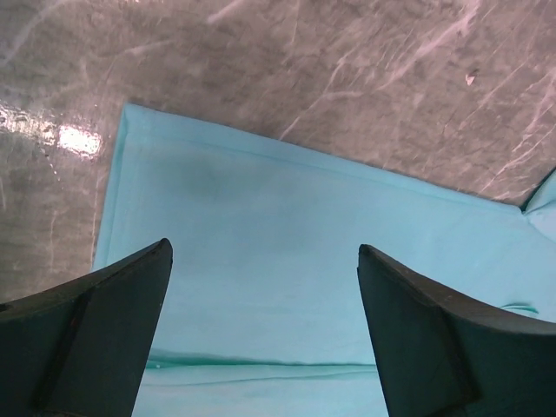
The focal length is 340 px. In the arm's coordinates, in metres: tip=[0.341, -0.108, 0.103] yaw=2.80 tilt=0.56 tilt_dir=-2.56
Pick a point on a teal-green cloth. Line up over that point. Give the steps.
Teal-green cloth: at (265, 219)
Where the gripper would land: (220, 180)
Error right in the image ~ 0.031 m
Error up in the image ~ -0.034 m
Image right, in the arm's axes = (cos(yaw), sin(yaw)) = (cos(2.80), sin(2.80)) = (-0.942, 0.335)
Image up, in the arm's axes = (-sin(yaw), cos(yaw)) = (-0.335, -0.942)
Move = error right * image right + error up * image up = 0.031 * (-0.942, 0.335) + (-0.034) * (-0.335, -0.942) = (-0.018, 0.042) m
Target = tip + move = (0.341, -0.108) + (-0.018, 0.042) = (0.323, -0.066) m
Length of the move = sqrt((-0.018)**2 + 0.042**2) = 0.046 m
Already lined up (within 0.02 m)? 0.046 >= 0.02, so no
